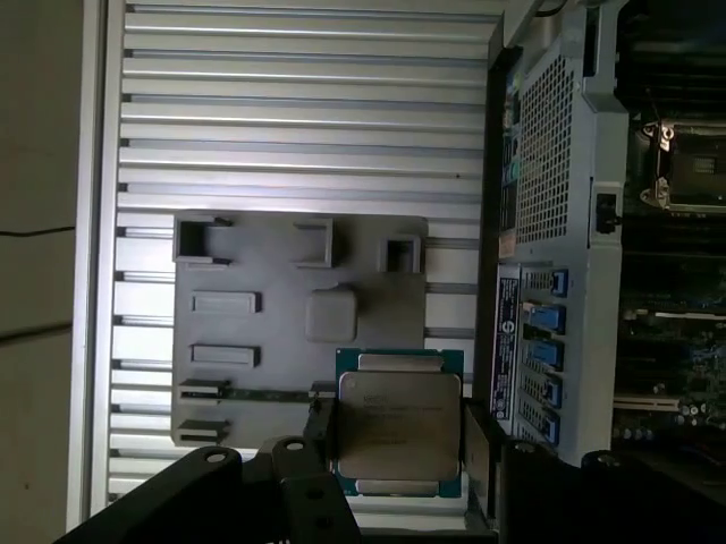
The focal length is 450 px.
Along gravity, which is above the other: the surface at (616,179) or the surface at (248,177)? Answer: The surface at (616,179).
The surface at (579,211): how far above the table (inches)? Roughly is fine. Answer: 6 inches.
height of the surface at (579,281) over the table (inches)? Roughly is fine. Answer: 6 inches.
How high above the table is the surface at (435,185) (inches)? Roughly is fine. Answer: 0 inches.
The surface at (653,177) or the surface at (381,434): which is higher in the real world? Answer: The surface at (381,434).
